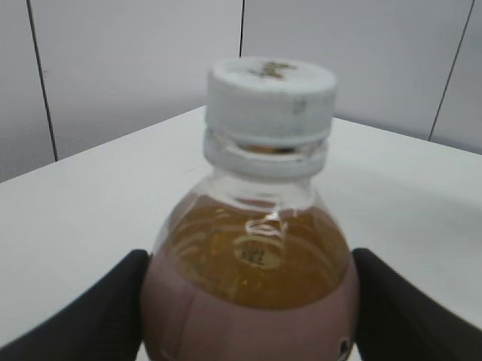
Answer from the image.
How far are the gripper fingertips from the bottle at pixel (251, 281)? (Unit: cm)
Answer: 2.7 centimeters.
